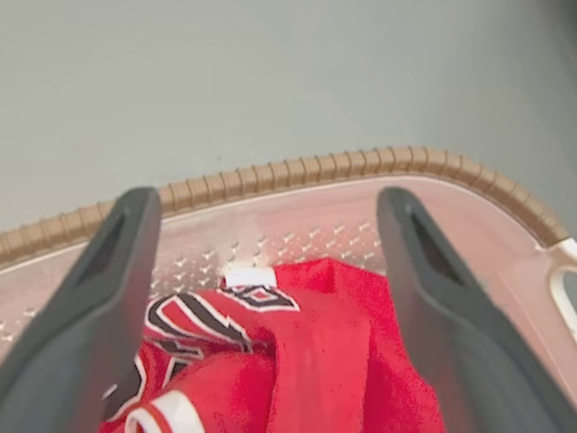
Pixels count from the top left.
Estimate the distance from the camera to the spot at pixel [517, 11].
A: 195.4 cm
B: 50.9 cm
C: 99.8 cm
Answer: B: 50.9 cm
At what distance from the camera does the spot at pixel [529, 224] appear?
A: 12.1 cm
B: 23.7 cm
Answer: B: 23.7 cm
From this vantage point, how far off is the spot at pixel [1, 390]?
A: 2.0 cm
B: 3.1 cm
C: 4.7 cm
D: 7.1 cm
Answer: D: 7.1 cm
